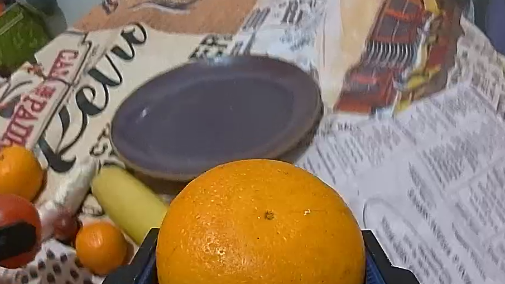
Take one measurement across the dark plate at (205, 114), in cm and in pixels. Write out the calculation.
Real size ~ 19.0 cm
Edge pixels: (112, 141), (318, 88)
Size in the image = sqrt((318 - 112)**2 + (141 - 88)**2) = 213 px
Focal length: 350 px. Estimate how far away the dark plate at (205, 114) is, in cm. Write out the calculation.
Depth = focal length * real size / size in the image = 350 * 19.0 / 213 = 31.2 cm
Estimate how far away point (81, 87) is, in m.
0.39
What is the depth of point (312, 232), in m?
0.09
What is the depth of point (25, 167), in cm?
27.8
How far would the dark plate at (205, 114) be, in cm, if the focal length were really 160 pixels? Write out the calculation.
Depth = focal length * real size / size in the image = 160 * 19.0 / 213 = 14.3 cm
